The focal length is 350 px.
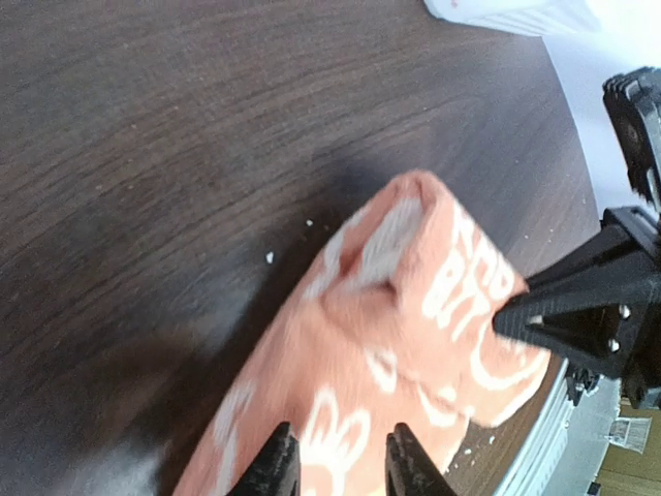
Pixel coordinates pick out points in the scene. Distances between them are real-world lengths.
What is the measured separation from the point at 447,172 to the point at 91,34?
0.185 m

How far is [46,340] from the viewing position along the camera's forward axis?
79 millimetres

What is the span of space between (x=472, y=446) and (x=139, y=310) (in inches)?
8.66

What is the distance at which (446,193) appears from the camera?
11.7 centimetres

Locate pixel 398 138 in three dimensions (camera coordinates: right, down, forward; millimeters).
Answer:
(29, -60, 165)

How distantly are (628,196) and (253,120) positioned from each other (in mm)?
550

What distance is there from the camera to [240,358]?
117mm

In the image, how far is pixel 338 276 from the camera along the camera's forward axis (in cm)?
12.1

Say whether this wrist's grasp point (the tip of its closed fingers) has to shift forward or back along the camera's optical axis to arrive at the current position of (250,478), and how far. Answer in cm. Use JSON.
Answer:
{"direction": "back", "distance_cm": 3.0}

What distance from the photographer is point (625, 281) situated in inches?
4.35

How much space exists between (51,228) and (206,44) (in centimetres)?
8.6

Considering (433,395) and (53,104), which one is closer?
(53,104)

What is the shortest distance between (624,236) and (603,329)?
0.155 feet

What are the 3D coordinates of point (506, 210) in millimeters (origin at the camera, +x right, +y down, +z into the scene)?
(120, -35, 229)

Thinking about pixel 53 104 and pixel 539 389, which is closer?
pixel 53 104

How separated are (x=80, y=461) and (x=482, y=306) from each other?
0.166 metres

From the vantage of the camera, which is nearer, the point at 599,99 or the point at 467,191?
the point at 467,191

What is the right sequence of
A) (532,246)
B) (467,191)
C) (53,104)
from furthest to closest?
1. (532,246)
2. (467,191)
3. (53,104)

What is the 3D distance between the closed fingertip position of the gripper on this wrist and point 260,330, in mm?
50

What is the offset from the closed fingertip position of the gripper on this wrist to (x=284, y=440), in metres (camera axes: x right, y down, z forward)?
(-0.015, -0.006, -0.012)

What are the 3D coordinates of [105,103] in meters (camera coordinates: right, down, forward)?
(-0.077, -0.051, 0.090)

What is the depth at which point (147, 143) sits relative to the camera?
0.099 meters

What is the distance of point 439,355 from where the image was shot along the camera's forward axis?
13.5cm

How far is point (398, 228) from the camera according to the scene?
0.117 m

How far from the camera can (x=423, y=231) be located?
111 mm

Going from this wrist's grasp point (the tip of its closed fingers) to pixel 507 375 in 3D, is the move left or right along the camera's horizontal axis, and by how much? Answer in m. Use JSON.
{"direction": "right", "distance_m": 0.084}

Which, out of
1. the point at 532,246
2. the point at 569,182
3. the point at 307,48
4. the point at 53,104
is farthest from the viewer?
the point at 569,182
